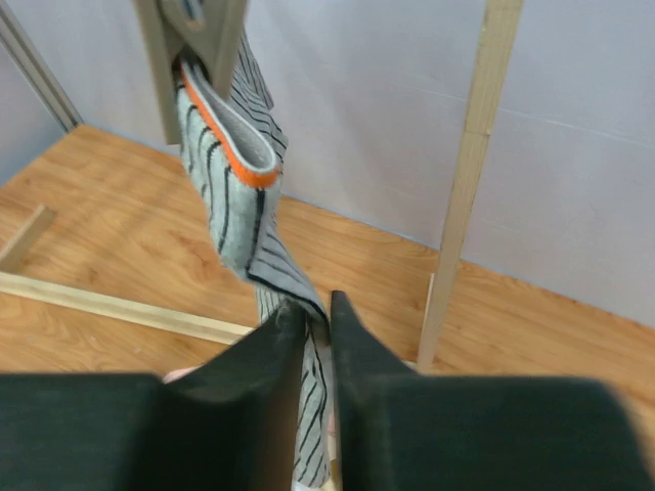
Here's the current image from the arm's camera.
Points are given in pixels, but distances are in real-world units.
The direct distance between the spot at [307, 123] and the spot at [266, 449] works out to 49 cm.
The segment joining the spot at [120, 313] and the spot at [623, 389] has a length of 59 cm.
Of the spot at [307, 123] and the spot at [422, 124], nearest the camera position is the spot at [422, 124].
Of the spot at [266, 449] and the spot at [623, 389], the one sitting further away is the spot at [623, 389].
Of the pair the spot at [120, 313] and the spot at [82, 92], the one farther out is the spot at [82, 92].
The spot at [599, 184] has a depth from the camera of 40 cm.
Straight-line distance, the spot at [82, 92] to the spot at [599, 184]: 78 cm.
